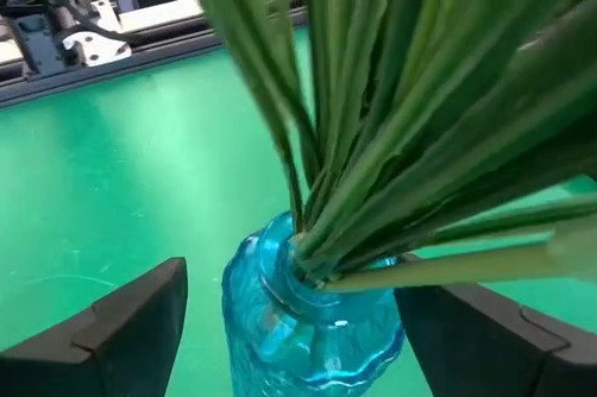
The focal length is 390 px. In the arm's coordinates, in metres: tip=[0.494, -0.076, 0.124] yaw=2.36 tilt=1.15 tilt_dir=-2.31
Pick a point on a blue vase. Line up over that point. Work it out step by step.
Blue vase: pixel (315, 340)
Where the gripper would land: (285, 277)
Offset right in the image ≈ 0.008 m
Offset up in the image ≈ -0.012 m
Image right, in the arm's axes = (cos(yaw), sin(yaw)) = (cos(2.36), sin(2.36)) = (-0.710, 0.704)
Image up, in the arm's axes = (-sin(yaw), cos(yaw)) = (-0.704, -0.710)
Move = offset right × image right + offset up × image up = 0.008 × (-0.710, 0.704) + (-0.012) × (-0.704, -0.710) = (0.003, 0.014) m
New position = tip + move = (0.494, -0.076) + (0.003, 0.014) = (0.497, -0.062) m
Length of the move = √(0.003² + 0.014²) = 0.014 m
Already lined up (within 0.02 m)? 0.014 < 0.02, so yes
